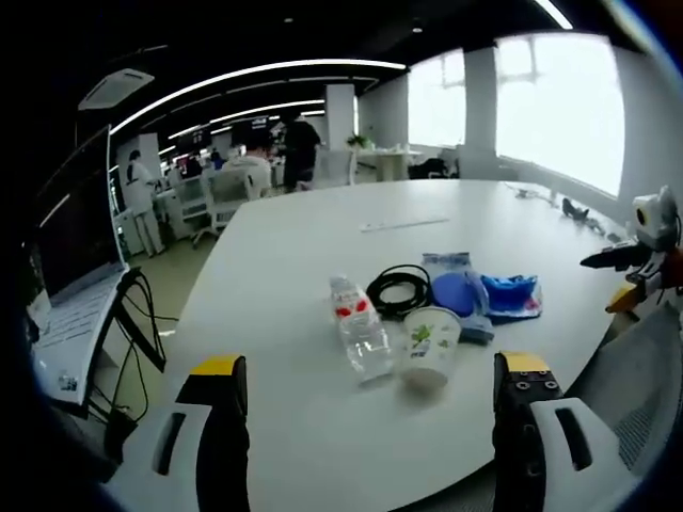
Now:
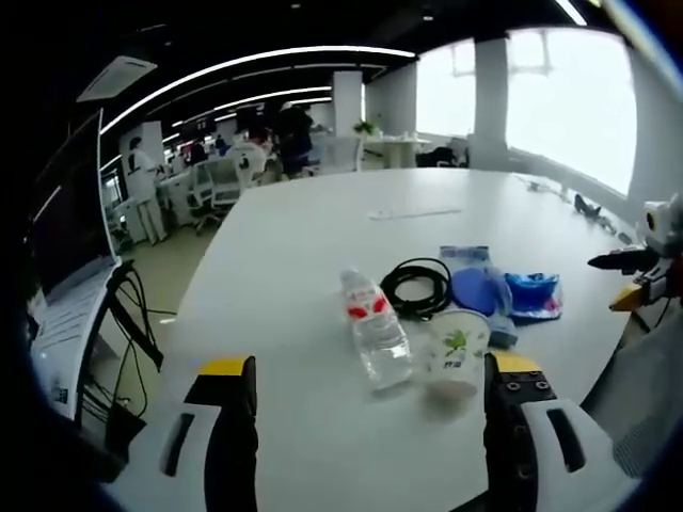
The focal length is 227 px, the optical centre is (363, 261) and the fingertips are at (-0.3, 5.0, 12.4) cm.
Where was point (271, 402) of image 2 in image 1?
[264, 397]
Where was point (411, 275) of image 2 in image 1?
[394, 281]
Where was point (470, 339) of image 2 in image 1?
[433, 332]
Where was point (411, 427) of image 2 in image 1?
[392, 415]
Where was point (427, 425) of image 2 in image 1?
[406, 413]
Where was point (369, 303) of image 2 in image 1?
[353, 303]
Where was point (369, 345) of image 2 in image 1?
[354, 341]
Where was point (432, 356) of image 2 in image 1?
[404, 349]
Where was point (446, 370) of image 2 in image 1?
[413, 360]
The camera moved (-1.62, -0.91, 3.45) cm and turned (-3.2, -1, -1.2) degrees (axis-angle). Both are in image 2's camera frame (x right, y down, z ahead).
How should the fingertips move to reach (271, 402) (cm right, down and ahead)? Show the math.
In image 1: (264, 397)
Lens distortion: too large to triangulate
Depth ~ 20.0 cm
Right of the camera ~ -10.2 cm
Down from the camera ~ 15.6 cm
Offset = (right, down, depth) - fingertips = (-10.2, 15.6, 20.0) - (-0.3, 5.0, 12.4) = (-9.9, 10.6, 7.6) cm
Between the fingers? no
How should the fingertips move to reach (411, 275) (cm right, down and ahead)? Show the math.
In image 1: (394, 281)
Lens distortion: too large to triangulate
Depth ~ 36.9 cm
Right of the camera ~ 7.9 cm
Down from the camera ~ 2.4 cm
Offset = (right, down, depth) - fingertips = (7.9, 2.4, 36.9) - (-0.3, 5.0, 12.4) = (8.2, -2.6, 24.5) cm
Between the fingers? no
